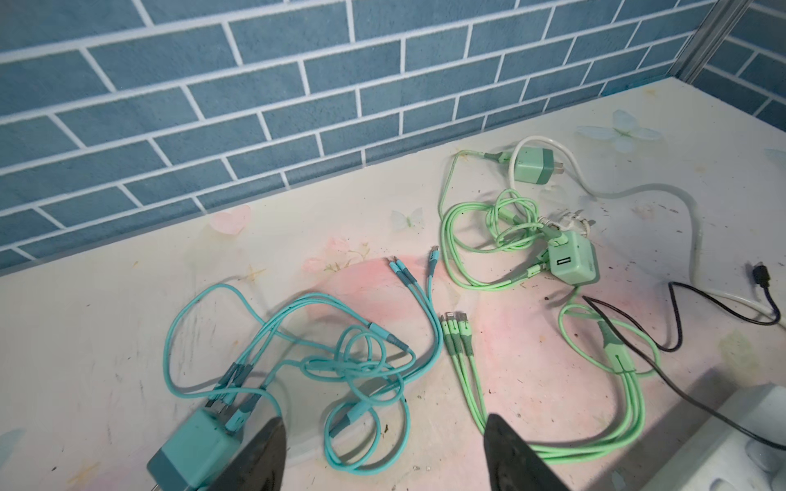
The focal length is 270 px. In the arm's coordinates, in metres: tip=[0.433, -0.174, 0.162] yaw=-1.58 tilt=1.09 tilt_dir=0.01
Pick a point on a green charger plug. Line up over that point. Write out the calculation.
Green charger plug: pixel (536, 166)
Going straight down, the gripper lands at: (384, 458)
Error right in the picture ≈ 0.199 m
Error up in the picture ≈ 0.291 m
Picture right, in the arm's axes = (cos(yaw), sin(yaw)) = (cos(-1.58), sin(-1.58)) = (-0.009, -1.000)
Picture up, in the arm's axes = (-sin(yaw), cos(yaw)) = (1.000, -0.009)
Move = error right × picture right + error up × picture up = 0.199 × (-0.009, -1.000) + 0.291 × (1.000, -0.009) = (0.289, -0.202) m
Goal = tip + move = (0.433, -0.174) + (0.289, -0.202) = (0.722, -0.376) m
Distance to move = √(0.289² + (-0.202)²) = 0.353 m
Lined up to begin with (within 0.02 m)? 0.353 ≥ 0.02, so no
